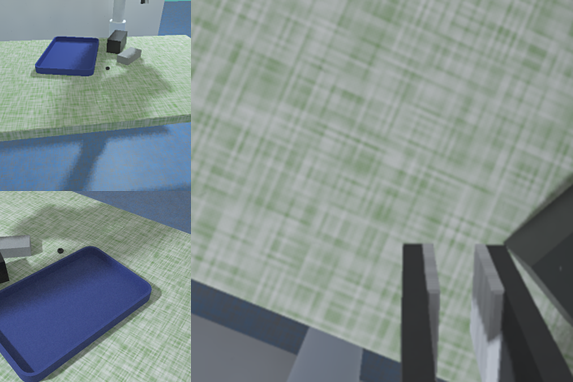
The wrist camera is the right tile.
> need distance the surface at (x=473, y=83) to the surface at (x=342, y=110)
A: 38mm B: 147mm C: 75mm
C
> Need depth of the surface at (x=263, y=182) from the camera.
A: 389mm B: 274mm
B
> At what distance from the camera does the surface at (x=468, y=264) appear?
A: 558mm B: 277mm
B
> Work out how far the surface at (x=263, y=182) is from the surface at (x=274, y=256).
A: 40mm B: 78mm
A
